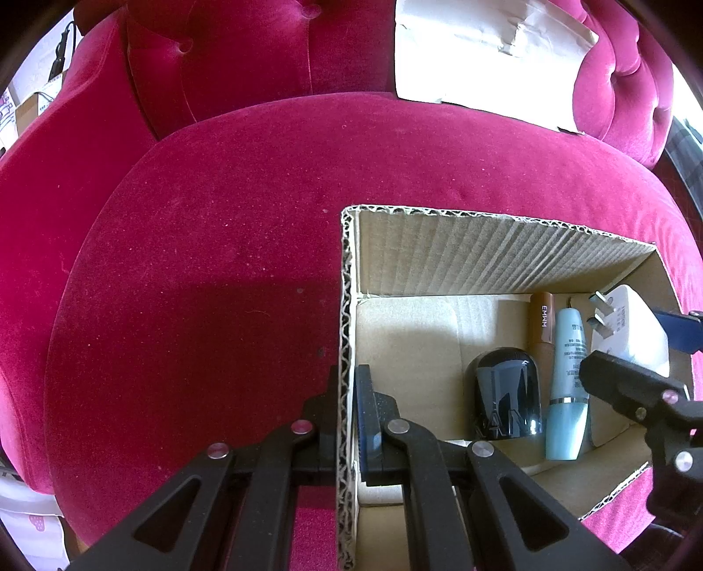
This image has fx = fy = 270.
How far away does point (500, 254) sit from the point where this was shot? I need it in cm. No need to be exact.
about 11cm

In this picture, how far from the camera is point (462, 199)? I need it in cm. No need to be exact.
about 18cm

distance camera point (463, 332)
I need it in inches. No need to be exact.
about 5in

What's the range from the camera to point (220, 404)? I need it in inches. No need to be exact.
about 5in

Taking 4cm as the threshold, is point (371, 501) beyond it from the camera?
yes

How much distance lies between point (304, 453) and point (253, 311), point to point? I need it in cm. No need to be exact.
about 9cm

